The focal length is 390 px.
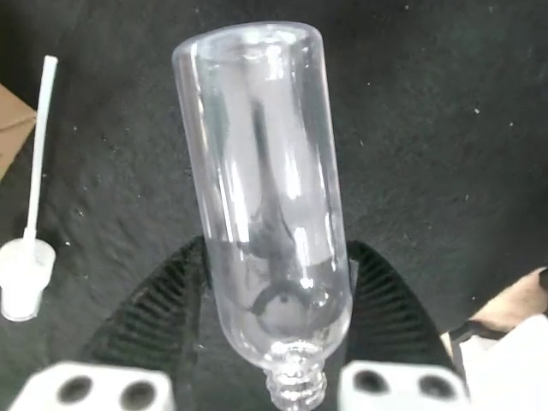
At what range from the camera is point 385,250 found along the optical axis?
0.18 metres

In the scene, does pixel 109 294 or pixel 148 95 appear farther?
pixel 109 294

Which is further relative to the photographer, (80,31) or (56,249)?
(56,249)

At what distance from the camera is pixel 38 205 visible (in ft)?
0.63

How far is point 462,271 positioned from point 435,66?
9.6 cm

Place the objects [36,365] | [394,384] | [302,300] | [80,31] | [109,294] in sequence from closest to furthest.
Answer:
[394,384], [302,300], [80,31], [109,294], [36,365]

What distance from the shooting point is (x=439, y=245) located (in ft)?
0.59

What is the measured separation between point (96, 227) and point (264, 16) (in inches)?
5.02

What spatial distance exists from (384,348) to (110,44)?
14.5 cm

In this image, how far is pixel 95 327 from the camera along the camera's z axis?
0.23 metres

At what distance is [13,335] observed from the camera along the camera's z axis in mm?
241

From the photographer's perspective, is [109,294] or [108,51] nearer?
[108,51]

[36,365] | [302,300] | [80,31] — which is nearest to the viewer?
[302,300]

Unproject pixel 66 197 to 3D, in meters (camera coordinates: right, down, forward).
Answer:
(-0.098, -0.002, 0.188)

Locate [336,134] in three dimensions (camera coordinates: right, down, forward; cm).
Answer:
(2.8, -2.8, 16.0)

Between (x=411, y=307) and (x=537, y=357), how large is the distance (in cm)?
15.1

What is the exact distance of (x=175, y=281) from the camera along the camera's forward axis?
10.9 centimetres

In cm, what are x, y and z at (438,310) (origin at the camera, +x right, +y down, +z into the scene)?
(8.5, 5.5, 19.6)

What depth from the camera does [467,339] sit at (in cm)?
19.9

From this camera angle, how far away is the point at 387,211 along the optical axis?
0.17 meters

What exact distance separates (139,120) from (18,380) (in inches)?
8.58

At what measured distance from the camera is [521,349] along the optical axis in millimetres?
196

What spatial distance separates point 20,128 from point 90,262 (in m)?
0.08
